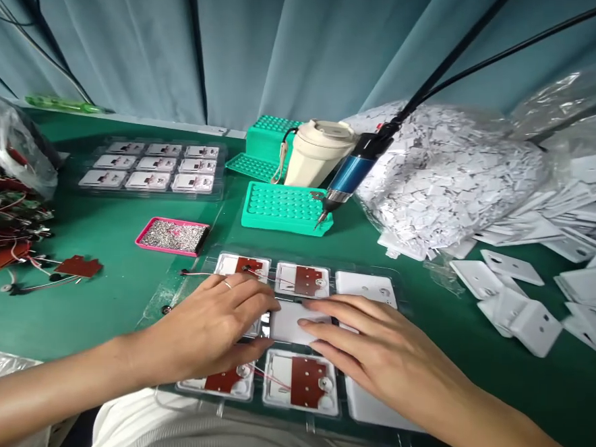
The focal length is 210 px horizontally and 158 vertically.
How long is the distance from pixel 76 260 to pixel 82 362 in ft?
0.575

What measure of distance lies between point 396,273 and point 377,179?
19.1cm

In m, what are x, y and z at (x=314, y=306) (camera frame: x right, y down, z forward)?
(0.015, 0.123, 0.254)

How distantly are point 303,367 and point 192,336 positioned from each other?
0.437ft

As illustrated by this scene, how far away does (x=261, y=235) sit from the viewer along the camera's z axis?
33.7cm

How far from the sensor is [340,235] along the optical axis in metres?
0.385

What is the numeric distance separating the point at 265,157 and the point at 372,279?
382mm

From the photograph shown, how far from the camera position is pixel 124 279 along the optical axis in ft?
0.753

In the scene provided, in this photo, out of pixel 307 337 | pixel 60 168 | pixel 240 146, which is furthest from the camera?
pixel 240 146

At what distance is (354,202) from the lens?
0.433 meters

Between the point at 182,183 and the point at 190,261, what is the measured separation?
7.49 inches

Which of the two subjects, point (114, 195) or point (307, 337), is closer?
point (307, 337)

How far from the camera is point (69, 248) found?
0.746 ft

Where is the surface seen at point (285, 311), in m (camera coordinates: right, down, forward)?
(-0.017, 0.138, 0.257)

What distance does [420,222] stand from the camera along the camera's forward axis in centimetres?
38.3

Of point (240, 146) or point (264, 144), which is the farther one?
point (240, 146)

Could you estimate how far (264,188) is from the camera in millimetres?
350

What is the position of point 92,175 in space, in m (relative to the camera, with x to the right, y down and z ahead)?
(-0.364, -0.116, 0.298)

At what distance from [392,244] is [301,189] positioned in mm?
186

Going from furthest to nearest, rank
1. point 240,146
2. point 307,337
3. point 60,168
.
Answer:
point 240,146 → point 60,168 → point 307,337

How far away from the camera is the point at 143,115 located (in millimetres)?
492

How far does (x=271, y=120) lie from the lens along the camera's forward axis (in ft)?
1.460
